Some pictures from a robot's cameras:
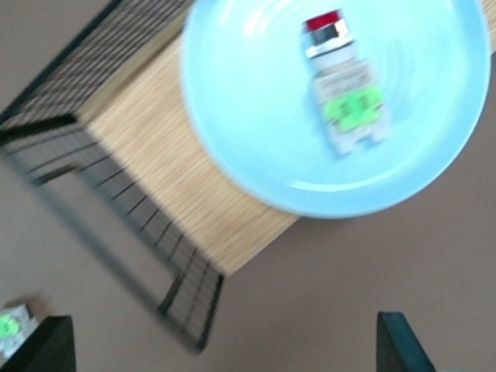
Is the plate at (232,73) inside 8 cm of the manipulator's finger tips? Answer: No.
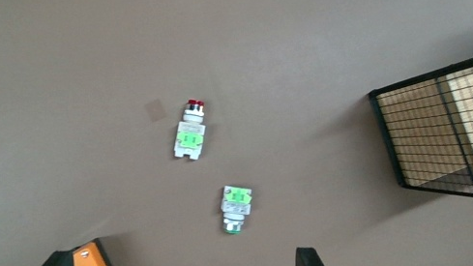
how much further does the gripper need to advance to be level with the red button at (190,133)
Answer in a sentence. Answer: Only counting the approach direction, the red button at (190,133) is forward of the fingertip plane by 36.5 cm.
